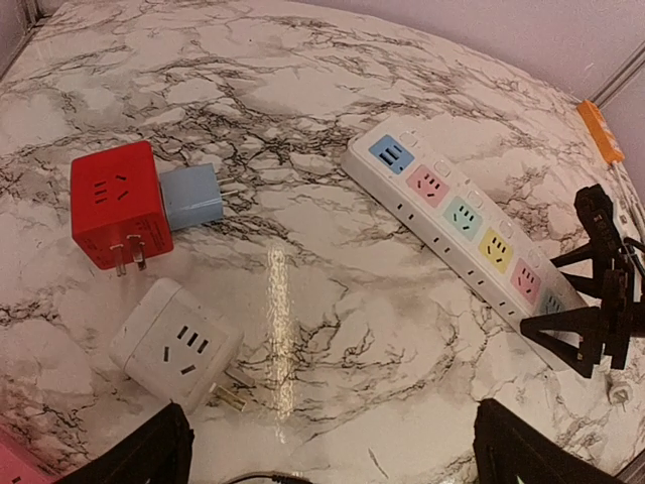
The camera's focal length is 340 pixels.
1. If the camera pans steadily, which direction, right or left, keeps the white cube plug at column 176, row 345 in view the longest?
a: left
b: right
a
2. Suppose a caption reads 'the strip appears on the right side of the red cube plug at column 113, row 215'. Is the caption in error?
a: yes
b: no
b
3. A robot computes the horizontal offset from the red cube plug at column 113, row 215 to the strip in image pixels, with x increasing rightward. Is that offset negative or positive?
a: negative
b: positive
b
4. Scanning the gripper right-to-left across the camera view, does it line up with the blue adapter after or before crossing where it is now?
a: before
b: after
b
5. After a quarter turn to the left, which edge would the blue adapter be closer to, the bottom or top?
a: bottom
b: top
a
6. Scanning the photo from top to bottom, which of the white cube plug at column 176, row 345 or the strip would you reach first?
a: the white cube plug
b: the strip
b
